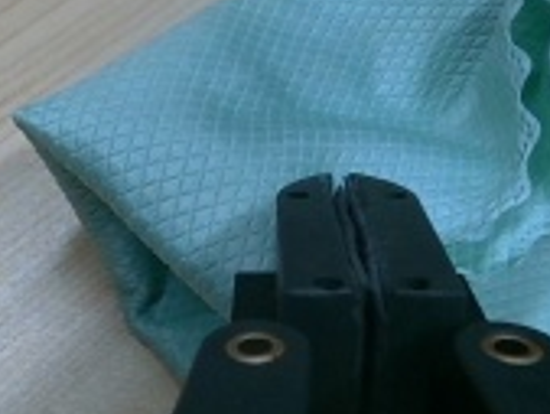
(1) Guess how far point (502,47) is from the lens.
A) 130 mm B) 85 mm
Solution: A
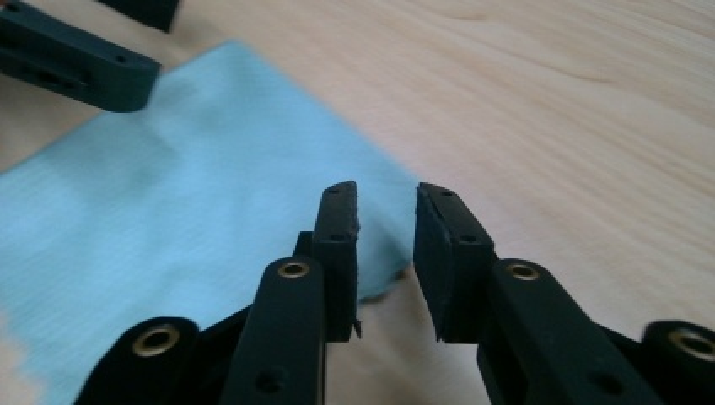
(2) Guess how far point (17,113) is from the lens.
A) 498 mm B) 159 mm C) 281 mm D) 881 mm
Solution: B
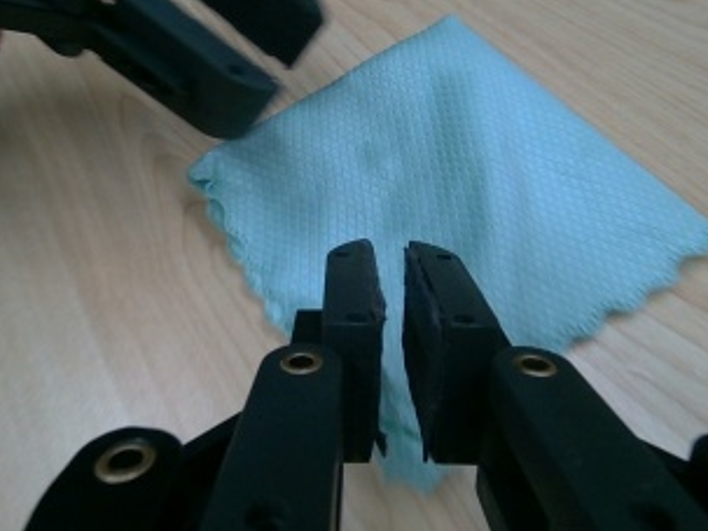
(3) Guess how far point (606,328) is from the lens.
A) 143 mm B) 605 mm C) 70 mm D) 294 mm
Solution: A
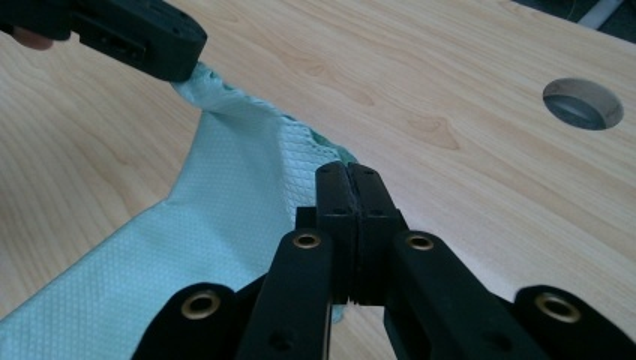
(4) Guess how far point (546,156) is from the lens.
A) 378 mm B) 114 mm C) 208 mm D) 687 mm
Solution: C
